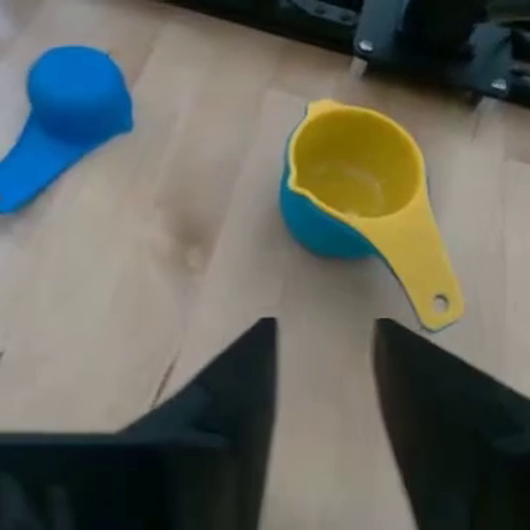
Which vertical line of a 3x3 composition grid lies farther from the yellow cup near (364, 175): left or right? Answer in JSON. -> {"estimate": "left"}
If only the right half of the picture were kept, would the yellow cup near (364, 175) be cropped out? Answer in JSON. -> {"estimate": "no"}
